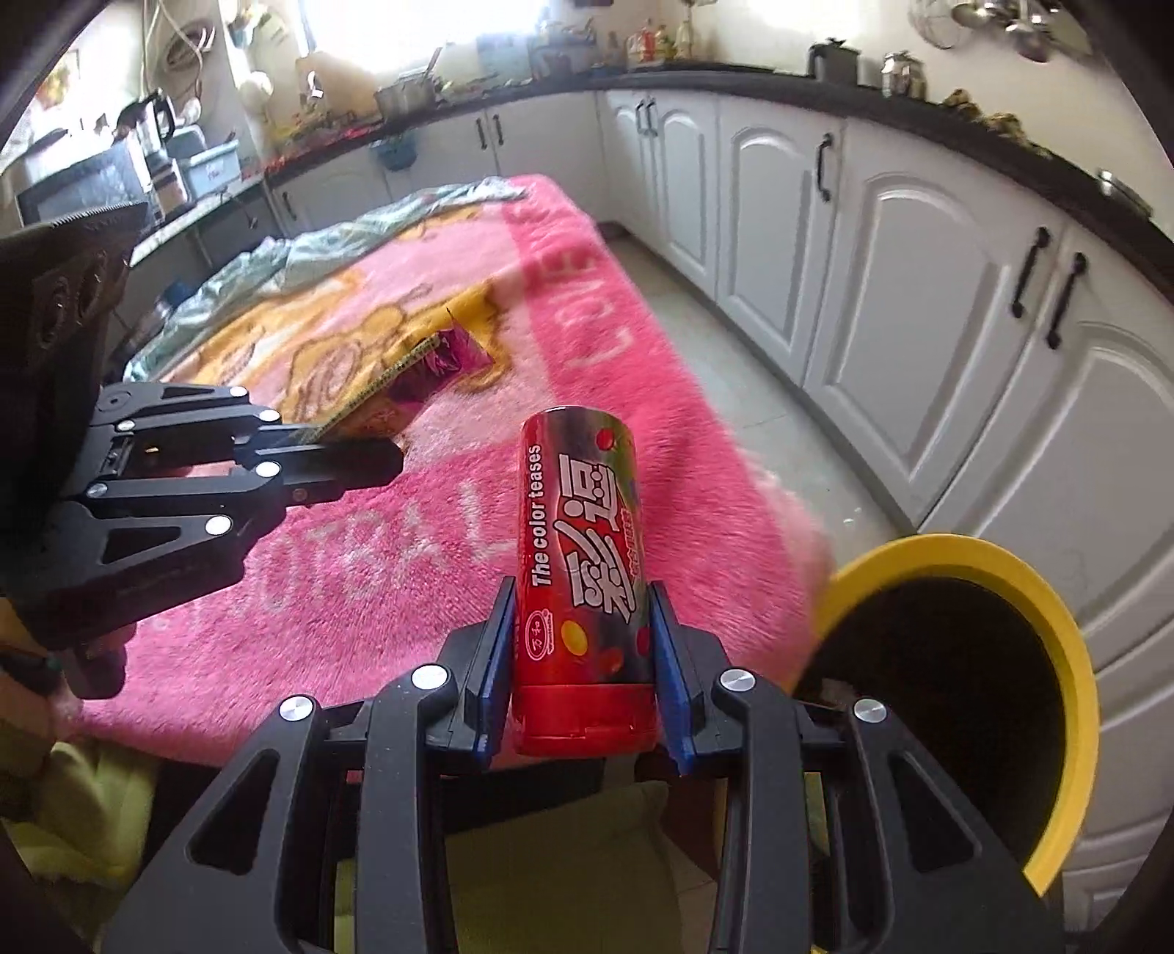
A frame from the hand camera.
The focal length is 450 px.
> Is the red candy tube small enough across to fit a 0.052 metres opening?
yes
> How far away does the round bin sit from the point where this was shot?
0.228 metres
